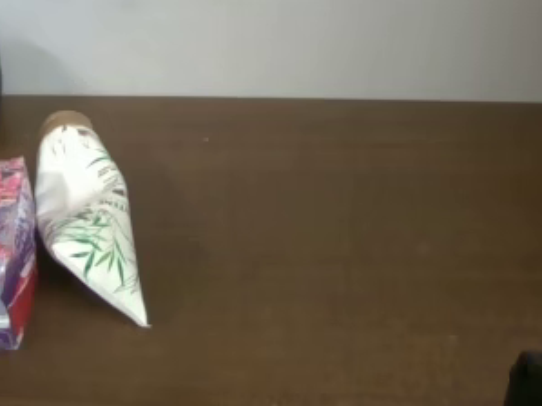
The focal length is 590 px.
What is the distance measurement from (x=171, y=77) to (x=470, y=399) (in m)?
0.428

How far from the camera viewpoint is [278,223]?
432 millimetres

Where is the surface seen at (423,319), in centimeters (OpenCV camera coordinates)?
(8.7, 6.8, 35.9)

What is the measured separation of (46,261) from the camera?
376mm

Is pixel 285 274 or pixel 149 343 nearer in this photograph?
pixel 149 343

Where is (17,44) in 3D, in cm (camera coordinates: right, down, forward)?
(-26.3, -16.4, 57.5)

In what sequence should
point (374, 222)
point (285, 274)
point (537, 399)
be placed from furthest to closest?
point (374, 222) → point (285, 274) → point (537, 399)

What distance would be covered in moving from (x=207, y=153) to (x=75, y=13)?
0.682ft

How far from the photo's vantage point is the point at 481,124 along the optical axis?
0.605 m

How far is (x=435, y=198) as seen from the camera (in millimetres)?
477

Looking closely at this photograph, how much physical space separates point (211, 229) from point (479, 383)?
0.636 ft

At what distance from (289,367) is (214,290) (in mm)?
71

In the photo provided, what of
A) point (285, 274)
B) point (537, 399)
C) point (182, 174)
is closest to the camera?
point (537, 399)

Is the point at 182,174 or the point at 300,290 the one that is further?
the point at 182,174

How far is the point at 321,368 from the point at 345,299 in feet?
0.192

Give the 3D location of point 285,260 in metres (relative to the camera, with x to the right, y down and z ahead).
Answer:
(0.008, 0.037, 0.397)

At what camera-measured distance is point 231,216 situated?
437 millimetres

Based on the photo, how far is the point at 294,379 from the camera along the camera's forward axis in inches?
12.36

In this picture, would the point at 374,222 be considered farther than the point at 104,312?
Yes

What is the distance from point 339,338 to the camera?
342 mm

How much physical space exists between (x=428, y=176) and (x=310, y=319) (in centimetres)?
21.0

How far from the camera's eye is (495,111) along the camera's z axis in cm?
63.5

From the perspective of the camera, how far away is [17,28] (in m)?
0.567
